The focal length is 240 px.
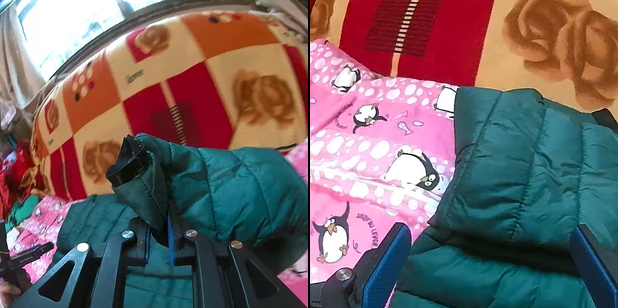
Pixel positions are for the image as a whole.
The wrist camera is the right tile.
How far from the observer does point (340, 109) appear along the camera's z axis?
0.292m

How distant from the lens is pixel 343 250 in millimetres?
166

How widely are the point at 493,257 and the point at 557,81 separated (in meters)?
0.265

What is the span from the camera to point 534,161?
194 millimetres

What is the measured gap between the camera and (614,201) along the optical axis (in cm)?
17.2

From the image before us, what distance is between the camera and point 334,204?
0.665 ft

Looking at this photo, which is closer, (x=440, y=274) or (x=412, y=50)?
(x=440, y=274)

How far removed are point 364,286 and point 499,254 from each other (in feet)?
0.367

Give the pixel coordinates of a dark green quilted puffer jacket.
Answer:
(570, 185)

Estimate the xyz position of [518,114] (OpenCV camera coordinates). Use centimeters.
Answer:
(5.3, -3.9, 22.7)

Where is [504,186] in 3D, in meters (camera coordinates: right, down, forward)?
(0.030, 0.024, 0.173)

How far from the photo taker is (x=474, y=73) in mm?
340

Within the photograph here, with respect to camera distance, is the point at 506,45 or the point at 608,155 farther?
the point at 506,45

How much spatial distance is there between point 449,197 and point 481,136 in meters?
0.062

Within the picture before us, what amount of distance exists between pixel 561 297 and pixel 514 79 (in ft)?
0.933

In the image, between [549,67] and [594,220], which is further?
[549,67]

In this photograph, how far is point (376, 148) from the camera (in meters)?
0.240

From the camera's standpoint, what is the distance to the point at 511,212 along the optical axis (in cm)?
16.1
